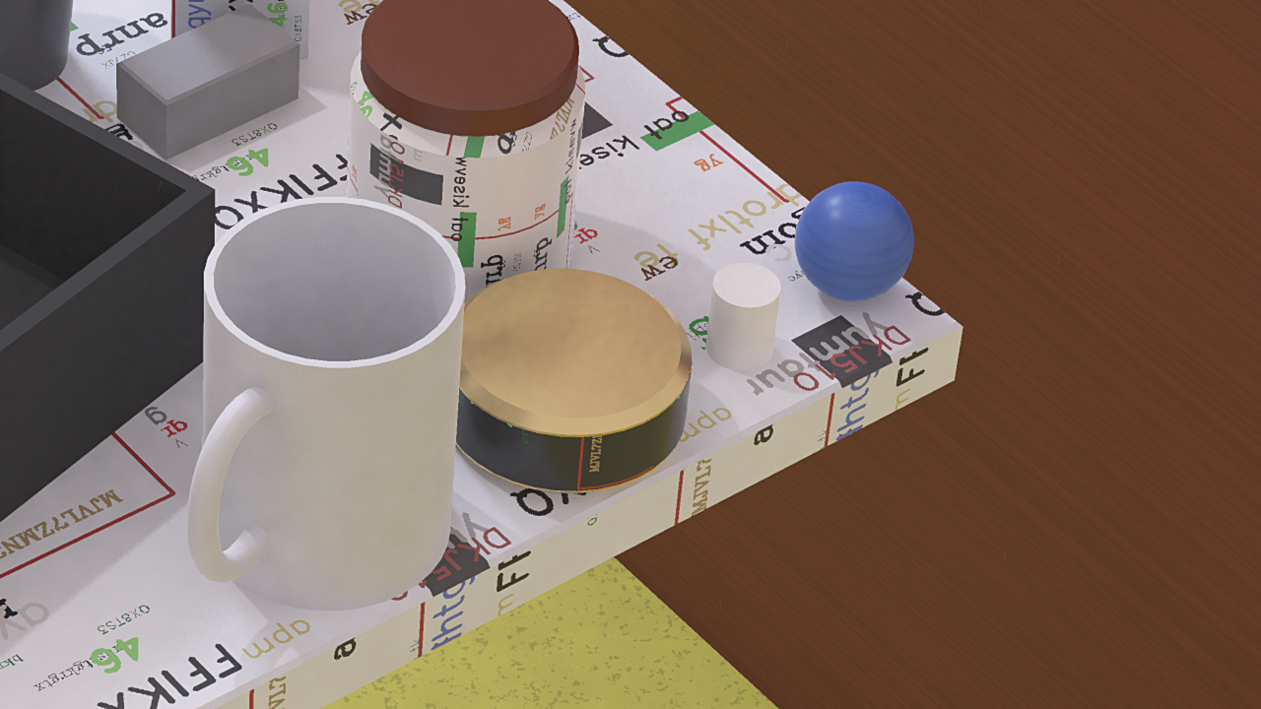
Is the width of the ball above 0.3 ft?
no

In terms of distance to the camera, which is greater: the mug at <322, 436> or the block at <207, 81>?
I'd go with the block.

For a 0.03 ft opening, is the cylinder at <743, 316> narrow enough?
no

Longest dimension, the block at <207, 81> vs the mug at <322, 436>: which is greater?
Larger one: the mug.

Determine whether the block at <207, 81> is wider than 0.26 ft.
no

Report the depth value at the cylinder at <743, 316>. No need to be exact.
5 ft, roughly.

